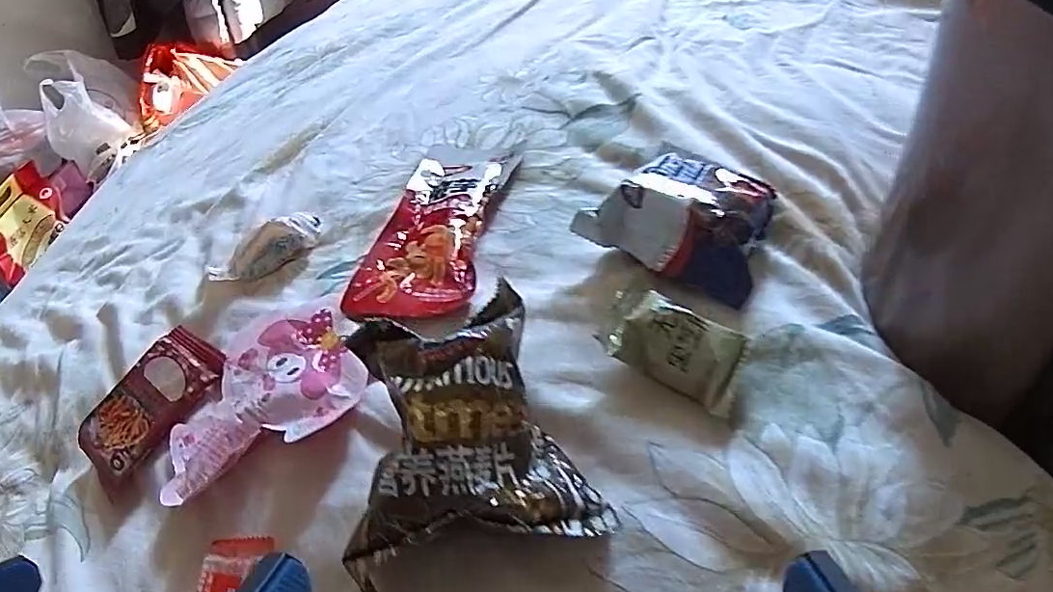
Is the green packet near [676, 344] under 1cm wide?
No
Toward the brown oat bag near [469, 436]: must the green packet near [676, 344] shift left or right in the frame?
left
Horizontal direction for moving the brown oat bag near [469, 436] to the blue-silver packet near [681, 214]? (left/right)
right
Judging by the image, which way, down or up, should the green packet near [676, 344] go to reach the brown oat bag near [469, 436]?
down
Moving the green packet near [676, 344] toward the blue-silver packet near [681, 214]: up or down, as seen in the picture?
up
